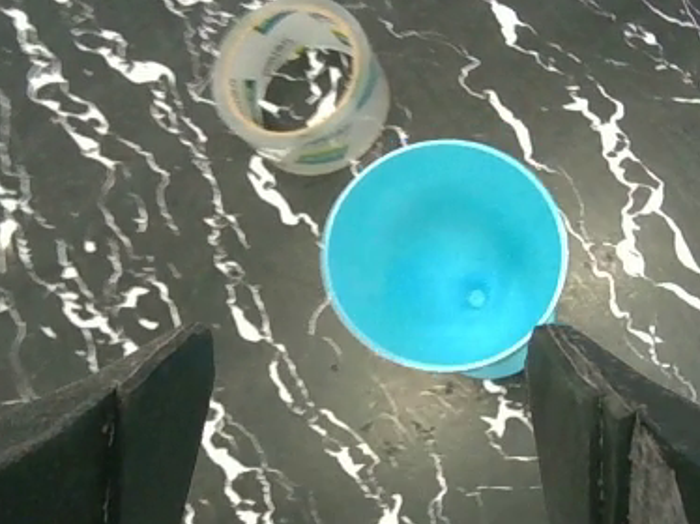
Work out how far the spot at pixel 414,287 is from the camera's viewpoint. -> 32.2cm
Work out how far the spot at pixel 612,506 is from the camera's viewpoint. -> 9.1cm
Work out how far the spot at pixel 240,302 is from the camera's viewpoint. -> 44.8cm
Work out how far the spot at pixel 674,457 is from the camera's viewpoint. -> 7.5cm
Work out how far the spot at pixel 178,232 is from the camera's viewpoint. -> 46.8cm
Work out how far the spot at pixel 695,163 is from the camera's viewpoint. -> 39.1cm
